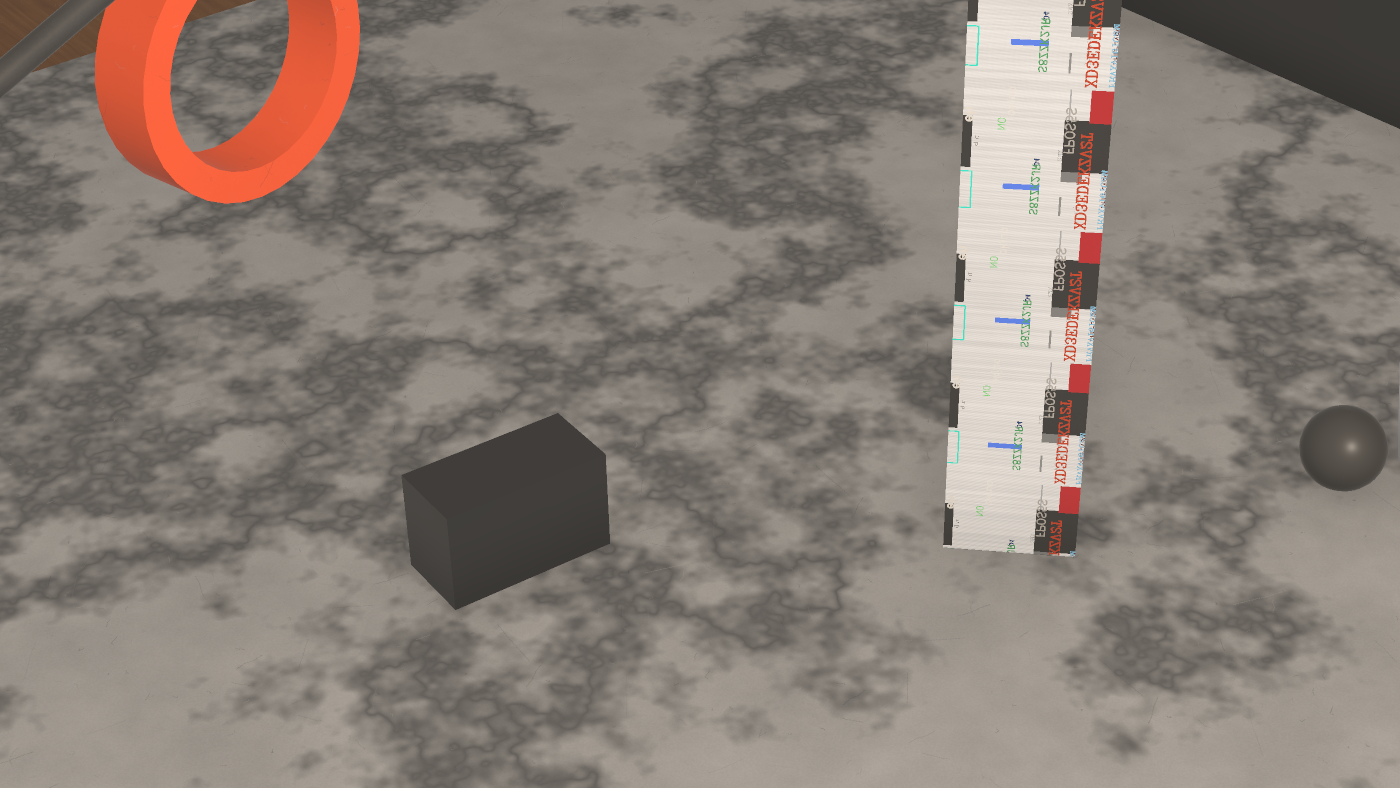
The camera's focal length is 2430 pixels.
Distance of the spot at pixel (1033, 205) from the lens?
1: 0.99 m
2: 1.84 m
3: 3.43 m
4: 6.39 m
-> 1
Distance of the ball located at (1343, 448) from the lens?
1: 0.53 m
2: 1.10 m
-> 2
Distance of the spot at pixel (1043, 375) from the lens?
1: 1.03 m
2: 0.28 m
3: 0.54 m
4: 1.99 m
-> 1
